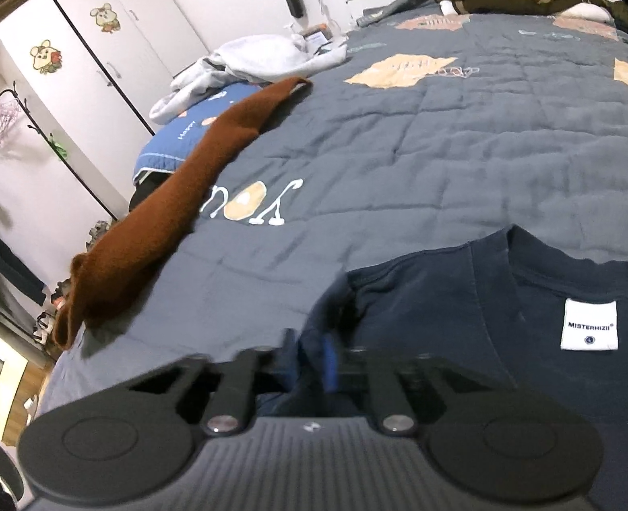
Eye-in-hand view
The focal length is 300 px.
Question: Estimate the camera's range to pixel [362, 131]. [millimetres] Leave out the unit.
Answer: 351

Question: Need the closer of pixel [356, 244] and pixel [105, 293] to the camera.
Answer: pixel [356, 244]

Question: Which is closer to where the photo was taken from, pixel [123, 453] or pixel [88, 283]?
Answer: pixel [123, 453]

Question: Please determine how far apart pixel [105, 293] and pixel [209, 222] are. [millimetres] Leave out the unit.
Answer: 166

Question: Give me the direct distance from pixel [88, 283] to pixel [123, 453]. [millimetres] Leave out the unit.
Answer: 328

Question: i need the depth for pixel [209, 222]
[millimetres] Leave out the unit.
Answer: 370

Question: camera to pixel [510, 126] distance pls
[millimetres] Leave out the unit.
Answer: 253

